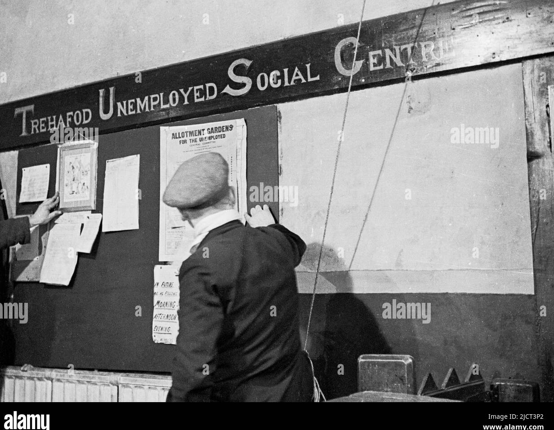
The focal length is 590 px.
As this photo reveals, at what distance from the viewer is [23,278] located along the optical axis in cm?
331

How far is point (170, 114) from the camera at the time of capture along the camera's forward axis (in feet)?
9.37

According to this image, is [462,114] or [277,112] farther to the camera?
[277,112]

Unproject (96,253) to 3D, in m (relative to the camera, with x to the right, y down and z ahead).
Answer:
(-0.93, 0.20, 3.05)

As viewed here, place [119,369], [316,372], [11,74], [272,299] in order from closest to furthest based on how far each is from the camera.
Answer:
[272,299], [316,372], [119,369], [11,74]

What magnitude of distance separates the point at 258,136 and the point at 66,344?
1539 millimetres

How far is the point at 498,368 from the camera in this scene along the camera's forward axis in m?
2.03

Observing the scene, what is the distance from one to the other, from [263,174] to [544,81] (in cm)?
114

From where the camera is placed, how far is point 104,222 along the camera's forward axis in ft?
9.94

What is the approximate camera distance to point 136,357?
2.82 m

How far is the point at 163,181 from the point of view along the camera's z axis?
111 inches

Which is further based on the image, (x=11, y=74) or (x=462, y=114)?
(x=11, y=74)

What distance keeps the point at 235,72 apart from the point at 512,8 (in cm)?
118

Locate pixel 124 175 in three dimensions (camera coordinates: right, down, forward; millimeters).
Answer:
(-769, -200, 2988)

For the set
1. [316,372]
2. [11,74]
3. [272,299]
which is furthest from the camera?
[11,74]

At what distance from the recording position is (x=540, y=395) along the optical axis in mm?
1936

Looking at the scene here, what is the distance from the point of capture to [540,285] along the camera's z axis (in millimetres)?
1975

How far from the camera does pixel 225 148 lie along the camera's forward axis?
8.71 ft

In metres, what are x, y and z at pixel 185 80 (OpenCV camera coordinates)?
(-0.44, -0.65, 2.83)

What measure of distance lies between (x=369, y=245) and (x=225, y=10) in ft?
4.34

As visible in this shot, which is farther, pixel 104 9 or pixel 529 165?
pixel 104 9

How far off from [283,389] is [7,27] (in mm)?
2965

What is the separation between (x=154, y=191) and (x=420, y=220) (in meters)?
1.31
